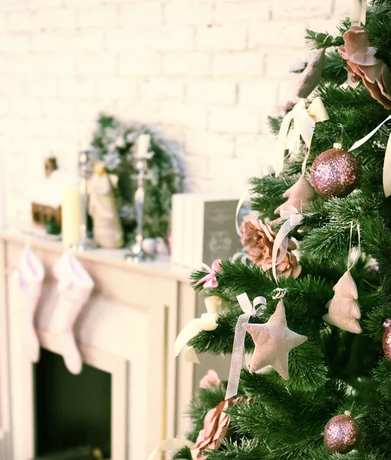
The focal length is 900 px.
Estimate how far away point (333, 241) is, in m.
1.401
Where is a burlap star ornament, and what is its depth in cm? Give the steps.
Pixel: (273, 343)
Edges: (271, 366), (280, 300)
Apparent span = √((280 - 271)² + (366 - 300)²) = 67 px
Actual span ≈ 10.1 cm
Depth = focal length × actual span / apparent span = 900 × 10.1 / 67 = 135.7 cm
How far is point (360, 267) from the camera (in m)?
1.662
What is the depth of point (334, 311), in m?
1.410
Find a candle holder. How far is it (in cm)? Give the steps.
Pixel: (139, 198)
Edges: (137, 261), (143, 134)
Apparent span = √((143 - 137)² + (261 - 134)²) = 127 px
Actual span ≈ 31.5 cm
Depth = focal length × actual span / apparent span = 900 × 31.5 / 127 = 223.2 cm
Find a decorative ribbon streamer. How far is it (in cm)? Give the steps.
Pixel: (241, 340)
Edges: (228, 399), (255, 297)
Apparent span = √((255 - 228)² + (399 - 297)²) = 106 px
Actual span ≈ 16.4 cm
Depth = focal length × actual span / apparent span = 900 × 16.4 / 106 = 139.2 cm
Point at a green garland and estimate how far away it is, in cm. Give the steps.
Pixel: (123, 166)
Edges: (111, 116), (166, 238)
Apparent span = √((166 - 111)² + (238 - 116)²) = 134 px
Actual span ≈ 34.8 cm
Depth = focal length × actual span / apparent span = 900 × 34.8 / 134 = 233.7 cm
